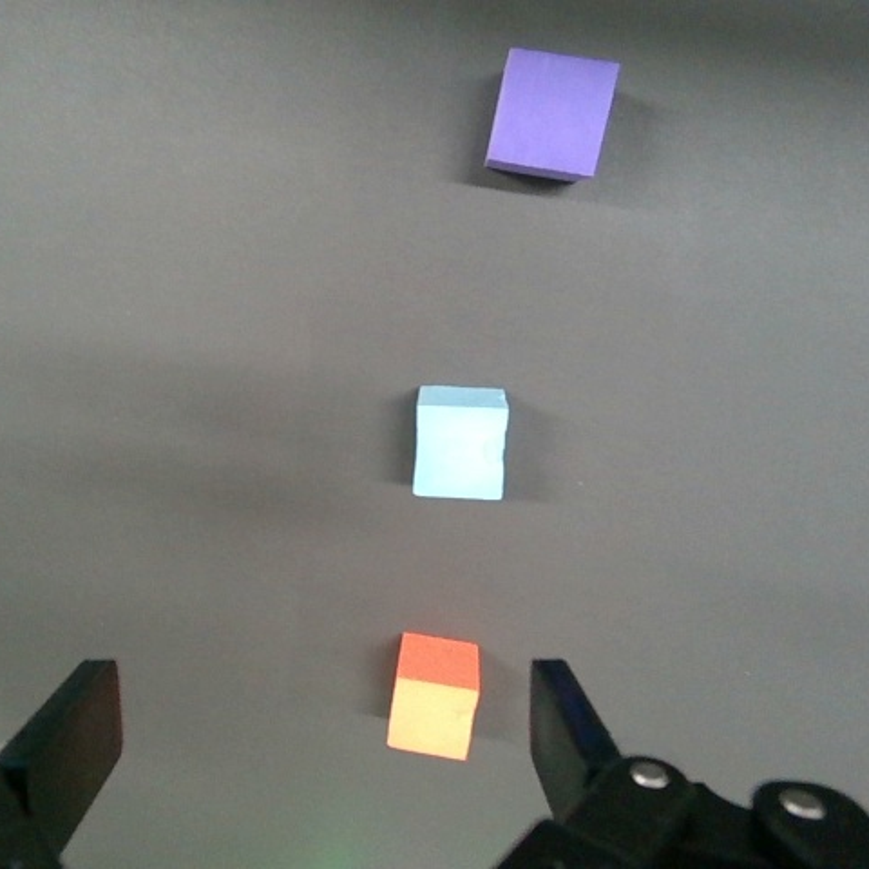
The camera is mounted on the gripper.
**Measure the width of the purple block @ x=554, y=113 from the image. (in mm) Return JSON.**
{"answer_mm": 63}

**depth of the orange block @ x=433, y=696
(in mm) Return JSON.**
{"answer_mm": 508}

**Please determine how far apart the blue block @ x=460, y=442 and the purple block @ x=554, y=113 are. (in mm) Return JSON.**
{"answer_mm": 200}

